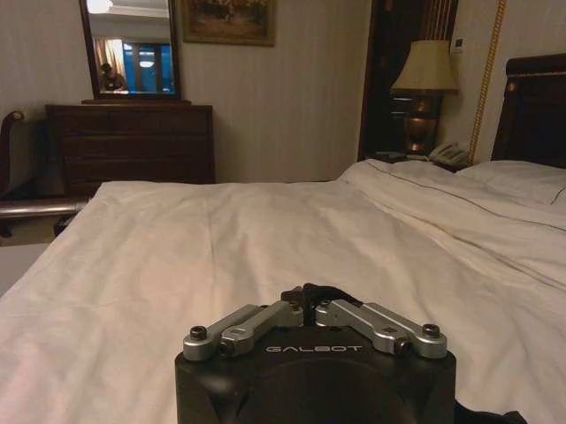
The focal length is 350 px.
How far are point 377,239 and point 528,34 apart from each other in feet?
5.594

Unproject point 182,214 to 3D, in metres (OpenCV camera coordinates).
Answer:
(-0.307, -0.006, 1.065)

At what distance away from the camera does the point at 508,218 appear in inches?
34.02

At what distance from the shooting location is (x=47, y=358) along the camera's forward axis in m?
0.499

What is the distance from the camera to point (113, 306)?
62.9 centimetres

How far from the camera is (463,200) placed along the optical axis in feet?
3.261

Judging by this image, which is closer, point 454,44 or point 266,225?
point 266,225

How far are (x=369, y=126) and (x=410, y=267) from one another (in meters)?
2.862

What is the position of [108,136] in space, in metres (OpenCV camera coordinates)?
(-1.271, -0.579, 2.522)

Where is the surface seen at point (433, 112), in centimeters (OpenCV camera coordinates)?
(99.6, -68.5, 229.2)

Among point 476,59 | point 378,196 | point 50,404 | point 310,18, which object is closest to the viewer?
point 50,404

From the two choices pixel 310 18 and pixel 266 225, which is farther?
pixel 310 18

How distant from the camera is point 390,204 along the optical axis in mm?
1264

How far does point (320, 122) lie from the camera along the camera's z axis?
134.92 inches

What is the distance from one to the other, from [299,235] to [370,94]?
276.6 centimetres

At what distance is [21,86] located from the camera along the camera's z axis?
2.640 m

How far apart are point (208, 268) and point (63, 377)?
13.15 inches

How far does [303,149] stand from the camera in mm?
3471

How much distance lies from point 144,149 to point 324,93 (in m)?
1.744

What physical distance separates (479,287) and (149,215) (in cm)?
89.3

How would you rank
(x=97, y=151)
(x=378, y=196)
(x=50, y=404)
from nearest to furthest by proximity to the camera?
1. (x=50, y=404)
2. (x=378, y=196)
3. (x=97, y=151)

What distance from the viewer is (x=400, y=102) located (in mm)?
3021

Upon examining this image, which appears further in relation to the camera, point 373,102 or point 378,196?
point 373,102
